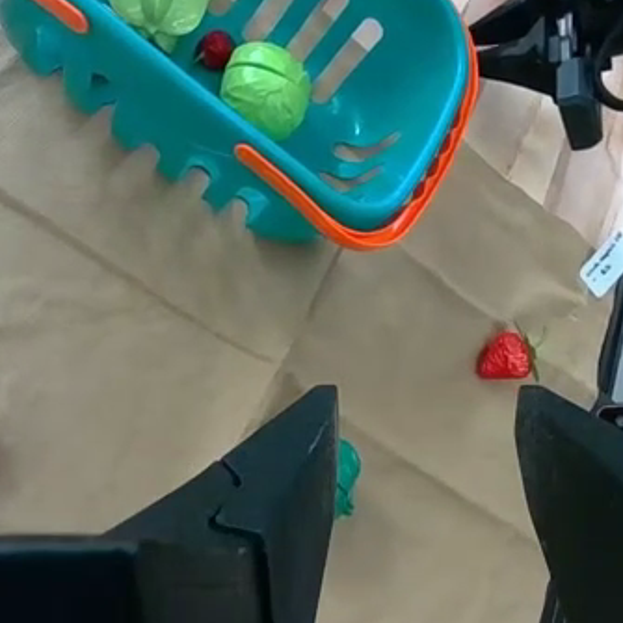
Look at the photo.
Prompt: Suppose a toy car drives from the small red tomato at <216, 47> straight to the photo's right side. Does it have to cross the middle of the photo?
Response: Yes

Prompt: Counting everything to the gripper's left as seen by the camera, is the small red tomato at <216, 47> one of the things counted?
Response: Yes

